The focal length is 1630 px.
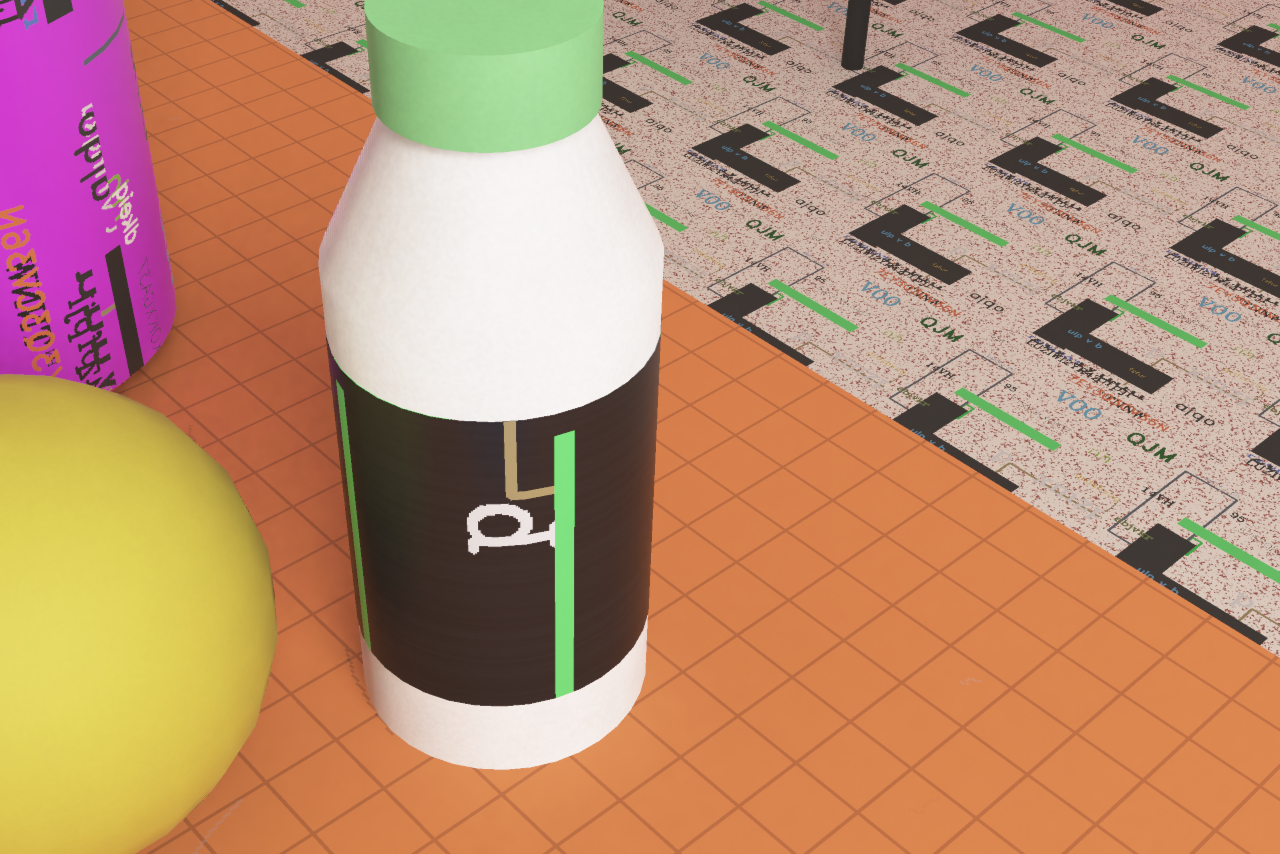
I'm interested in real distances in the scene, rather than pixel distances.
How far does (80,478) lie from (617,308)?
74 mm

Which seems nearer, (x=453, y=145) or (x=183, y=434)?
(x=453, y=145)

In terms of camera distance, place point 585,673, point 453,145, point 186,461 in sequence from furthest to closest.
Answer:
point 585,673 > point 186,461 > point 453,145

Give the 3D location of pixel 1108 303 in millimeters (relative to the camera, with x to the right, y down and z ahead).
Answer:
(471, -124, 1637)

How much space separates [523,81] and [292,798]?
122mm

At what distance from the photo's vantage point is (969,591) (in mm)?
295

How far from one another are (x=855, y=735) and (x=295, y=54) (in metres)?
0.28

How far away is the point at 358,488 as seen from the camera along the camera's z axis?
236 millimetres

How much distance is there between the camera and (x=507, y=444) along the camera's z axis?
0.717ft

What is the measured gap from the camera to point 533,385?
0.21 metres

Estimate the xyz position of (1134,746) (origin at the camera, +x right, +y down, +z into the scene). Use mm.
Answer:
(81, 52, 268)

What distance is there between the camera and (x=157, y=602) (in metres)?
0.21

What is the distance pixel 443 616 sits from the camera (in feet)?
0.79

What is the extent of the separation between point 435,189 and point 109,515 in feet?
0.20

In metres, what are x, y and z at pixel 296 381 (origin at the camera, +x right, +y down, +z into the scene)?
(-0.071, -0.009, 0.338)

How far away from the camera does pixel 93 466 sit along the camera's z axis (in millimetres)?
215

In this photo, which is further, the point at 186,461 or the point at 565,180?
the point at 186,461

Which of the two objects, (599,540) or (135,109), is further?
(135,109)

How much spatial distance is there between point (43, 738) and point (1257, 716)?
19.2cm

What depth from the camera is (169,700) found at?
213mm

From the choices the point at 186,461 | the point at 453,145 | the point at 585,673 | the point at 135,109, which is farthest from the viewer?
the point at 135,109

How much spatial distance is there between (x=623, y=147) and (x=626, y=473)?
165.8cm

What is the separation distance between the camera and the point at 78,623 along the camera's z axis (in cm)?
20.4
